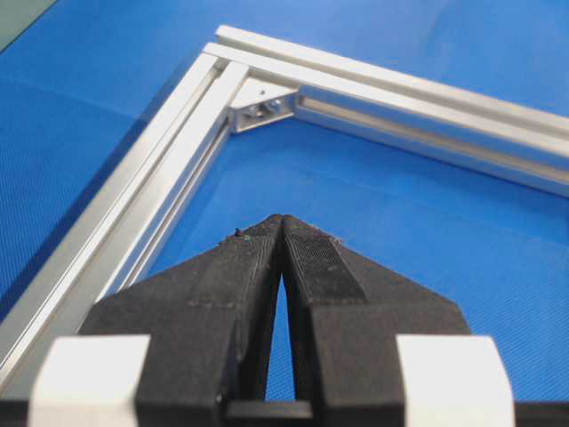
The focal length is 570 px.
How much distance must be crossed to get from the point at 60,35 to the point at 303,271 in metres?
0.321

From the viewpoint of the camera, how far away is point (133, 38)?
361 mm

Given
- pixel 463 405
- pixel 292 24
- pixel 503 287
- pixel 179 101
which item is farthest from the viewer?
pixel 292 24

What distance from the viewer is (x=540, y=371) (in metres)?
0.238

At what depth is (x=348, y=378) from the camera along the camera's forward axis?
0.066 m

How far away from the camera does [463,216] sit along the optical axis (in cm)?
28.6

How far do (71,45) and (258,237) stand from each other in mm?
279

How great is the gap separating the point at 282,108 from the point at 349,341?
255 mm

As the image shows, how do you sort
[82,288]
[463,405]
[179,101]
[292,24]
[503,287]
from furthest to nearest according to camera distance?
[292,24]
[179,101]
[503,287]
[82,288]
[463,405]

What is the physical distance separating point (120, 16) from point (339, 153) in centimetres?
18.1

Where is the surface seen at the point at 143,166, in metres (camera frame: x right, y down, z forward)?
(-0.062, -0.020, 0.267)

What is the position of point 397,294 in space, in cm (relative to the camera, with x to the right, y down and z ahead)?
(1.8, 1.3, 8.3)

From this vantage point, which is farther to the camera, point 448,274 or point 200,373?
point 448,274

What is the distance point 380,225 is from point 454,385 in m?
0.218

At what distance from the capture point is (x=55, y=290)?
22.4 centimetres

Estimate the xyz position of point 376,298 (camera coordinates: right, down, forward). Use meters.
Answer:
(0.015, 0.013, 0.082)

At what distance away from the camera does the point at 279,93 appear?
0.307 meters

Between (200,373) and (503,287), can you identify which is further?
(503,287)

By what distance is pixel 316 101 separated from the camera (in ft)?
1.035

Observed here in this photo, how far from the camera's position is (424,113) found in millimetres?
294

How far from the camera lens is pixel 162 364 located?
0.221ft

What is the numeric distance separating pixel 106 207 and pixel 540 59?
295 millimetres

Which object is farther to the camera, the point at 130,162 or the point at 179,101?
the point at 179,101
